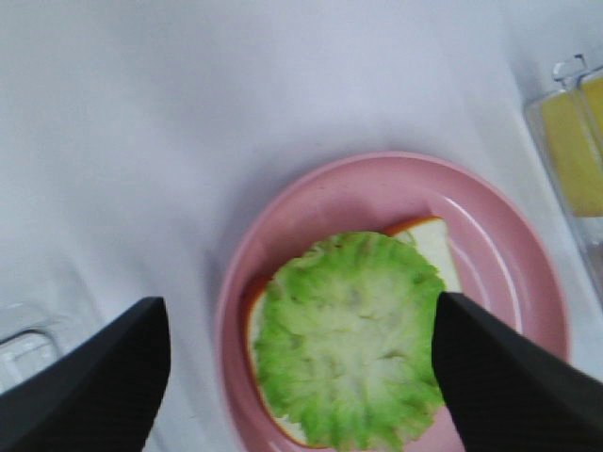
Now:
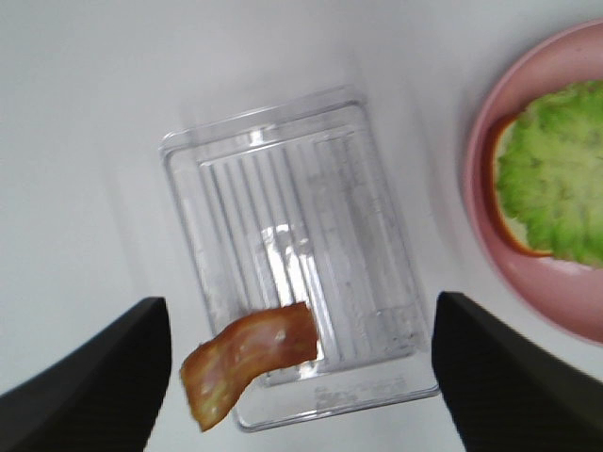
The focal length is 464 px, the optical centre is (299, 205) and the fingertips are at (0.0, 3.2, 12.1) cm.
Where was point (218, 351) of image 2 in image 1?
out of view
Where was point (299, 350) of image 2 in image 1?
out of view
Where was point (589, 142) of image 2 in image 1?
[349, 302]
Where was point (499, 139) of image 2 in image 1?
[251, 317]
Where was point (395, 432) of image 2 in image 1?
out of view
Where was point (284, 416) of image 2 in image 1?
out of view
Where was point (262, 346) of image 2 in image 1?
out of view
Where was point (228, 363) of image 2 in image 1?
out of view
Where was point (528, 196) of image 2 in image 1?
[296, 383]
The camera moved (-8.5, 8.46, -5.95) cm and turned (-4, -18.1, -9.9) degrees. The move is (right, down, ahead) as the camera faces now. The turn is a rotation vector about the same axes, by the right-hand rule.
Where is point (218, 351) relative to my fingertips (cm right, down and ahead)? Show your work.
In image 1: out of view, so can't triangulate
Estimated depth ≈ 28.4 cm
Right of the camera = (x - centre x) * depth / focal length = (218 - 299) * 28.4 / 464 = -5.0 cm
Down from the camera = (y - centre y) * depth / focal length = (351 - 205) * 28.4 / 464 = 8.9 cm
From the fingertips = (right, down, depth) - fingertips = (-5.0, 8.9, 28.4) - (0.0, 3.2, 12.1) = (-5.0, 5.7, 16.3) cm
Between the fingers? no
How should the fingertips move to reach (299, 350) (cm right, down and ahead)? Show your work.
In image 1: out of view, so can't triangulate
Estimated depth ≈ 33.0 cm
Right of the camera = (x - centre x) * depth / focal length = (299 - 299) * 33.0 / 464 = 0.0 cm
Down from the camera = (y - centre y) * depth / focal length = (350 - 205) * 33.0 / 464 = 10.3 cm
From the fingertips = (right, down, depth) - fingertips = (0.0, 10.3, 33.0) - (0.0, 3.2, 12.1) = (0.0, 7.1, 20.9) cm
Between the fingers? no
